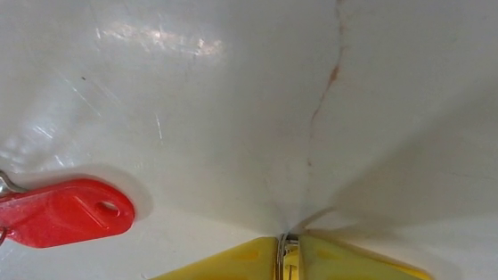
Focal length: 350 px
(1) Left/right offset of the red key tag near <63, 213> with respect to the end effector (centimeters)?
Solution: Around 6.4 cm to the left.
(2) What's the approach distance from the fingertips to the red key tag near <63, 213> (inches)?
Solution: Roughly 0.3 in.
